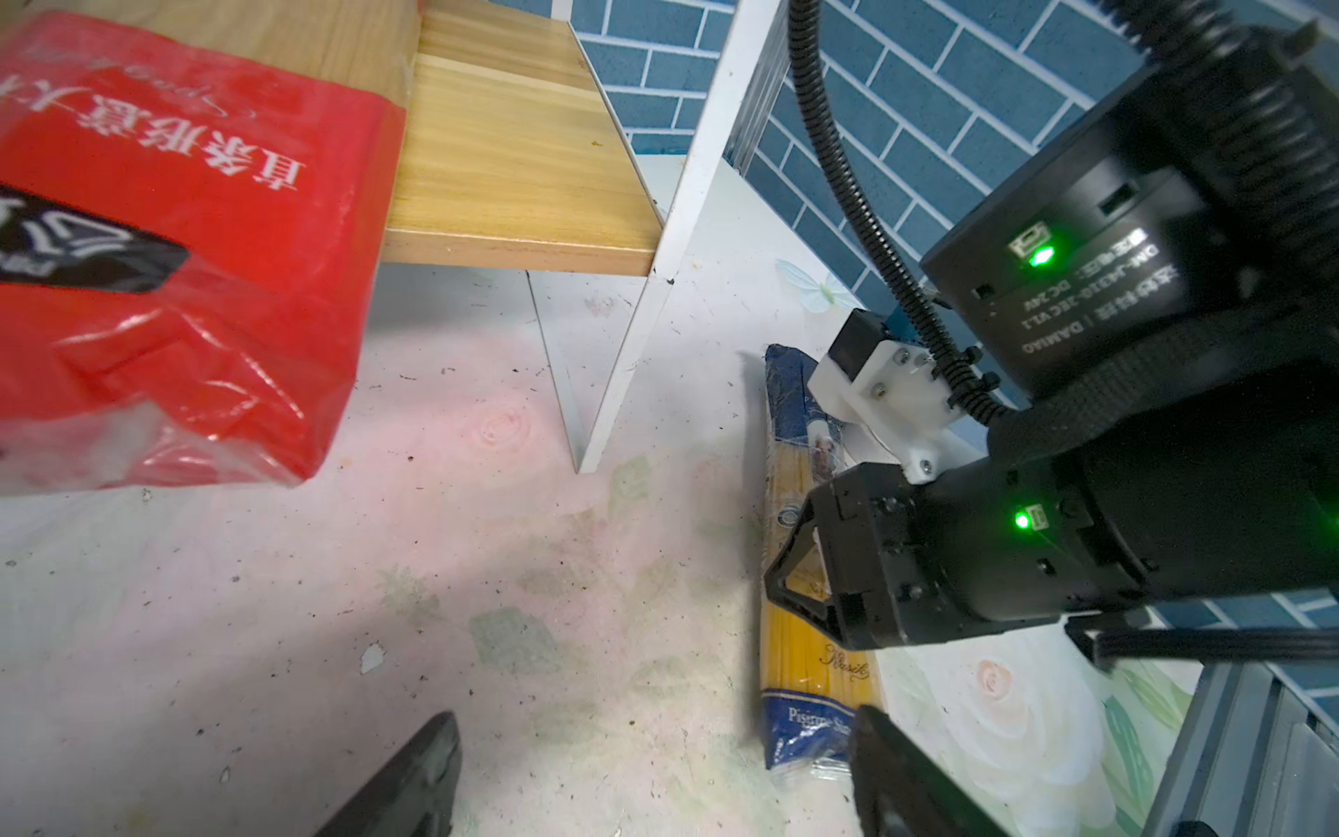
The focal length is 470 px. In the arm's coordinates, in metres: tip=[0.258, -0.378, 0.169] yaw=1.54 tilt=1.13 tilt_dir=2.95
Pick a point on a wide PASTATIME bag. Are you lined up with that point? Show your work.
Wide PASTATIME bag: pixel (202, 129)
Where the gripper would land if lowered vertically: (545, 773)
Gap right in the picture ≈ -0.115 m
Gap up in the picture ≈ 0.101 m
Picture right, in the arm's axes = (cos(yaw), sin(yaw)) = (cos(1.54), sin(1.54)) = (0.031, 1.000)
Picture up, in the arm's axes = (-sin(yaw), cos(yaw)) = (-1.000, 0.031)
Move = gap right * picture right + gap up * picture up = -0.115 * (0.031, 1.000) + 0.101 * (-1.000, 0.031) = (-0.105, -0.112) m
Target = tip + move = (0.258, -0.378) + (-0.105, -0.112) = (0.153, -0.490) m
Length of the move = sqrt((-0.105)^2 + (-0.112)^2) = 0.154 m
Lined up (within 0.02 m)? 0.154 >= 0.02, so no
